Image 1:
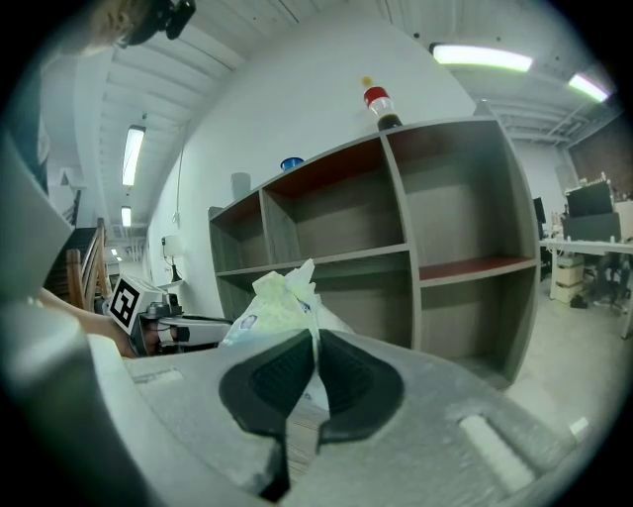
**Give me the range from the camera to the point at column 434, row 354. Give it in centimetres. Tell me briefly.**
About 30.1 cm from the camera.

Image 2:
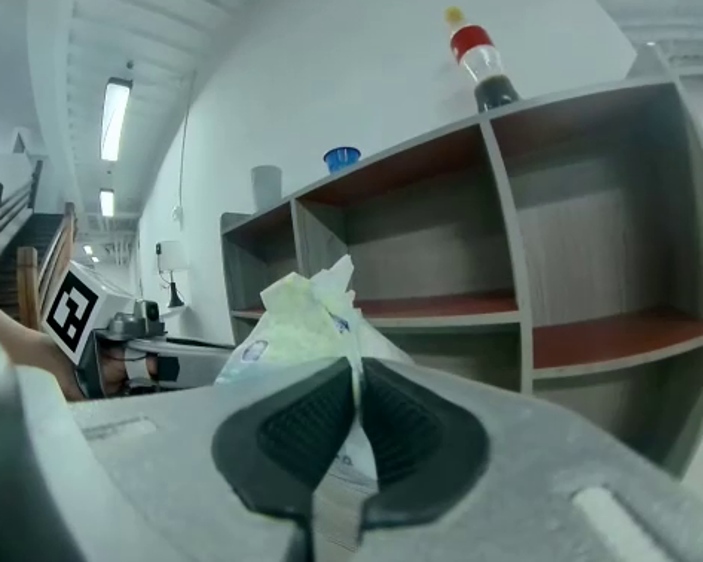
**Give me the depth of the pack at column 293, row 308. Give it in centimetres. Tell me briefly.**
Roughly 12.2 cm.

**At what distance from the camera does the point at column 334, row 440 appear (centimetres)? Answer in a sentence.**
That's 9.9 cm.

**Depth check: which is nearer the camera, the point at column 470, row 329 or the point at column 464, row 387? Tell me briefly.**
Going with the point at column 464, row 387.

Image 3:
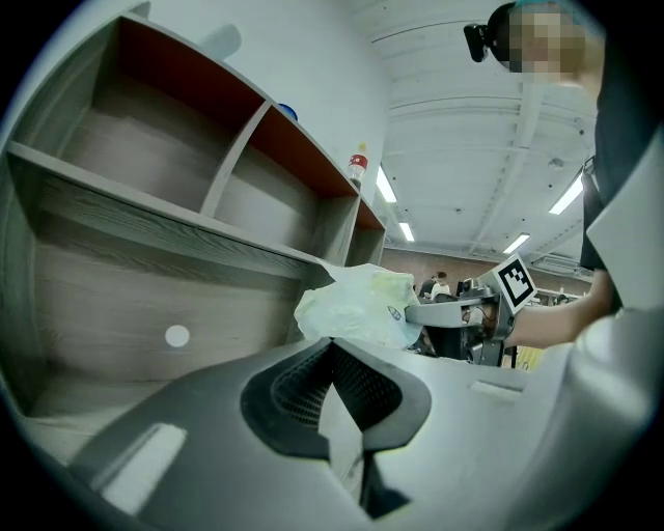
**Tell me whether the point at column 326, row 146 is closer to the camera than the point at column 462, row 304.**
No

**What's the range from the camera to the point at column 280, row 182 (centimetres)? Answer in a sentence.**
That's 35.8 cm.

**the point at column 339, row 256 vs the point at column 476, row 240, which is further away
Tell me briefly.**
The point at column 476, row 240, by depth.

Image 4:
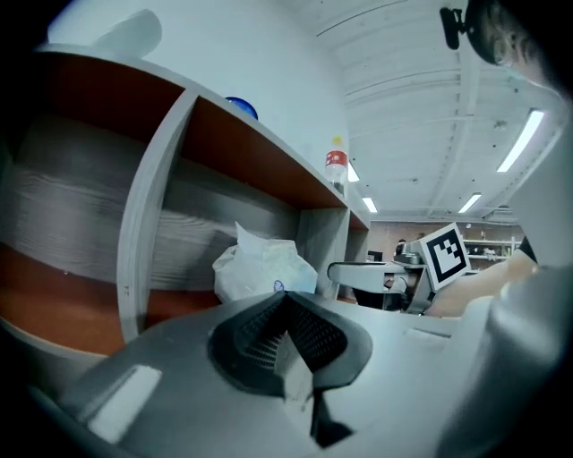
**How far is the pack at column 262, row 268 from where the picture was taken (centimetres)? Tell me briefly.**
Estimated at 15.0 cm.

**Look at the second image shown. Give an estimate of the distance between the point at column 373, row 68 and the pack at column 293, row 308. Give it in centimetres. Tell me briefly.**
roughly 55.5 cm

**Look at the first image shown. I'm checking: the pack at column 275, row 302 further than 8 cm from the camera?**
Yes

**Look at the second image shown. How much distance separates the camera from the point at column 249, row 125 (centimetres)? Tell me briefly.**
Depth: 67.4 cm.

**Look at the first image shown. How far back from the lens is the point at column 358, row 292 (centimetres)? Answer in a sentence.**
It's 39.3 cm away.

